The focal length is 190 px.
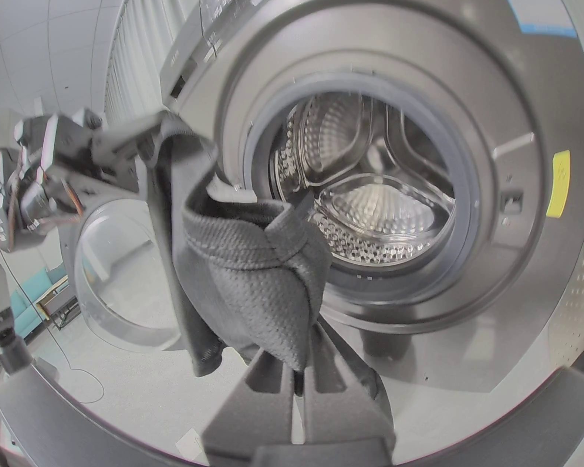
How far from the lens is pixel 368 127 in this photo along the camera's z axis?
39.2 centimetres

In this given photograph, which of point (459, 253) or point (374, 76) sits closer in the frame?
point (374, 76)

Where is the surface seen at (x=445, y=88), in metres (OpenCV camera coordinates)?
(0.126, -0.115, 0.103)

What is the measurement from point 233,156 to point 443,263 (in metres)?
0.338

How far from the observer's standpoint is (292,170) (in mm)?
568

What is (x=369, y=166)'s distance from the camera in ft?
1.484

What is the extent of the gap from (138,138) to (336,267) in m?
0.359

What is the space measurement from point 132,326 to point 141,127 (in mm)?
487

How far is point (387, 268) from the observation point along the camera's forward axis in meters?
0.319

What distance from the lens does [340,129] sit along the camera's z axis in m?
0.449

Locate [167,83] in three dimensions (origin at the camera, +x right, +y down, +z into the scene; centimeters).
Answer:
(-24.9, -29.0, 27.0)

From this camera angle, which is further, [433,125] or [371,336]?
[371,336]

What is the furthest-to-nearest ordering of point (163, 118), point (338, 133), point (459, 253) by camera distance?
point (338, 133) → point (459, 253) → point (163, 118)

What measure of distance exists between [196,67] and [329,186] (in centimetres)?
45.5

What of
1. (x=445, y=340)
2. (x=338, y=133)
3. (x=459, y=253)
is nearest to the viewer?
(x=459, y=253)

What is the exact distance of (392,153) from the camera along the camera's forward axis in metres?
0.393

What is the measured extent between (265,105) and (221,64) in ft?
0.306

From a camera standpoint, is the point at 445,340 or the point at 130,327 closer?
the point at 445,340

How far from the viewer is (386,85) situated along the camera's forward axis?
12.5 cm

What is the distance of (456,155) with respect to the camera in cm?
12.3

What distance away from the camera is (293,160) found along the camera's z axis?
55.7 cm

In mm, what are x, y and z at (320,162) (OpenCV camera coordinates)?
(86, -211, 547)

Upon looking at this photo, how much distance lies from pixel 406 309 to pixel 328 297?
13.9cm
